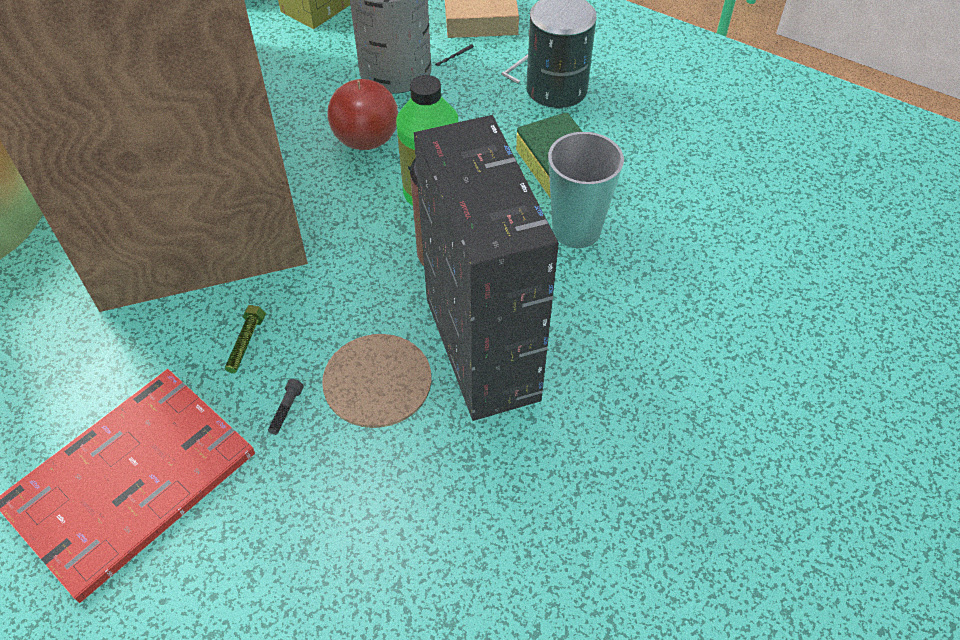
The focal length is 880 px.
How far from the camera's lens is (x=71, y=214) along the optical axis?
0.77 m

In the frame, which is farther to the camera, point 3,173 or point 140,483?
point 3,173

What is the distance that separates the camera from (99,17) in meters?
0.64

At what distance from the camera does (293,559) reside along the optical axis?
718 millimetres

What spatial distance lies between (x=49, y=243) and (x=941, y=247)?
92.9 cm

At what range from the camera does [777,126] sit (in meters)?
1.03

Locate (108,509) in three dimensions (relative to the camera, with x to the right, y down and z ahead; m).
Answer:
(-0.308, 0.157, 0.731)

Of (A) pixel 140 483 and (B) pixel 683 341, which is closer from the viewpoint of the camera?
(A) pixel 140 483

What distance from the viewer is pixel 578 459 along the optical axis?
0.77 m

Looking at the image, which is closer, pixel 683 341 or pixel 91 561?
pixel 91 561

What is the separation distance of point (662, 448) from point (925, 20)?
6.624 ft

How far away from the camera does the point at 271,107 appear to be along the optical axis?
1.05m

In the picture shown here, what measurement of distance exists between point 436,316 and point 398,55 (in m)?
0.35

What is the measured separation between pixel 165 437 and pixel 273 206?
23.2 centimetres

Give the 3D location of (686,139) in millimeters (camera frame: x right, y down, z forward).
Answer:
(238, -208, 1016)

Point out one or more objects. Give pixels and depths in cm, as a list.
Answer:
- book (123, 483): 74.5 cm
- bolt (285, 405): 79.0 cm

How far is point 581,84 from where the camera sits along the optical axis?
3.365 ft

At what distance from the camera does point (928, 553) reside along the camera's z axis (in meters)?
0.72
